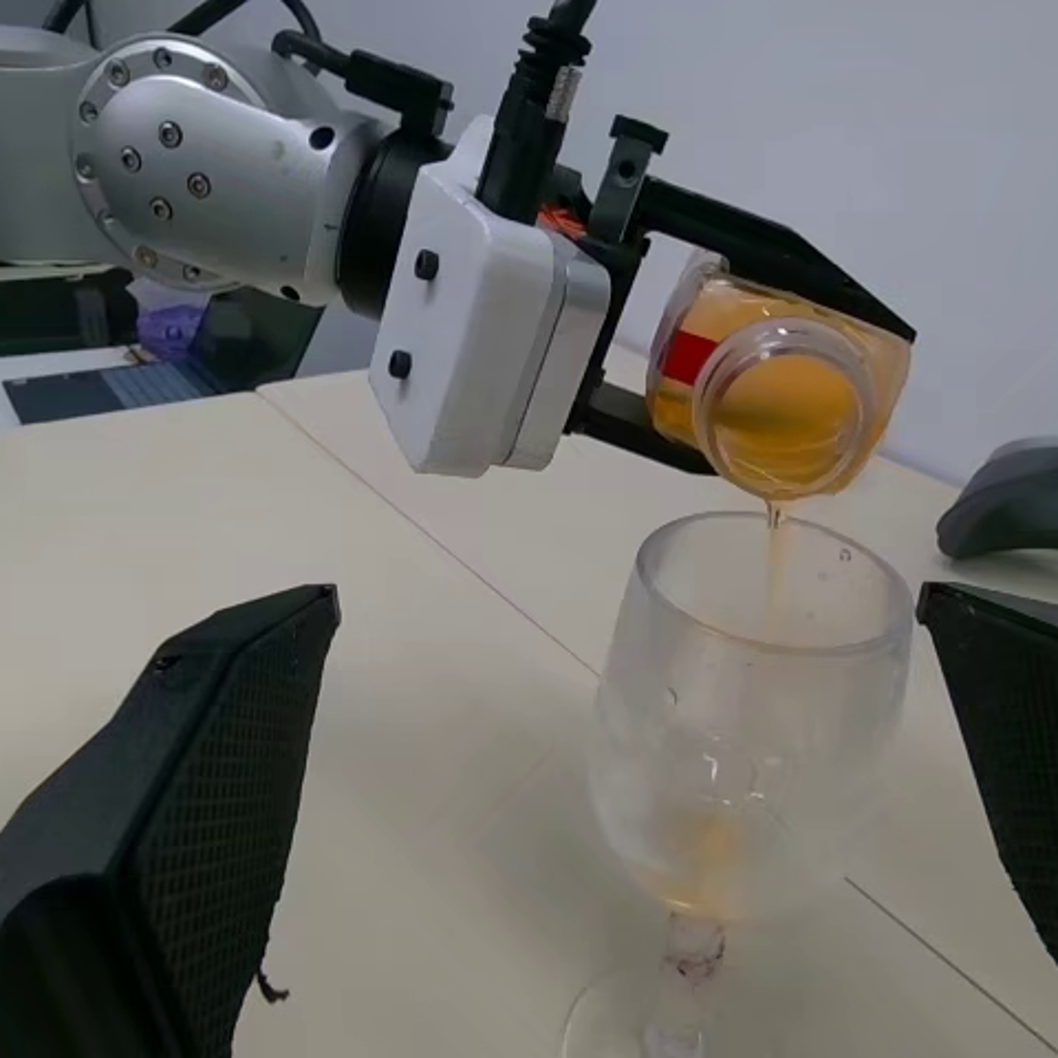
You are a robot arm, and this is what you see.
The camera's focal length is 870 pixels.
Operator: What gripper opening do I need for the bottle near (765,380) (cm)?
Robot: 5.4 cm
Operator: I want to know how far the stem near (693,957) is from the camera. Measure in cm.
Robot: 22.3 cm
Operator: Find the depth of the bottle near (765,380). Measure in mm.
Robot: 183 mm
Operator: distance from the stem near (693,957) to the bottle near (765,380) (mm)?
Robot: 148 mm
